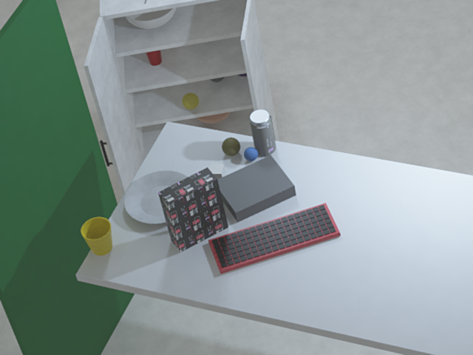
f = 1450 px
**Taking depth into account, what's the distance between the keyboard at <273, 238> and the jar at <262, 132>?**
0.36 m

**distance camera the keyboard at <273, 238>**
4.13 m

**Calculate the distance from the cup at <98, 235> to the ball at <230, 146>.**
0.48 m

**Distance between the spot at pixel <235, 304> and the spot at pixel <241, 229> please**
0.26 m

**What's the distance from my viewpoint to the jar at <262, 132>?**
4.31 m

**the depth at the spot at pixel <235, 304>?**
4.00 m

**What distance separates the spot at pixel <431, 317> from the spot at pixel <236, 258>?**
0.58 m

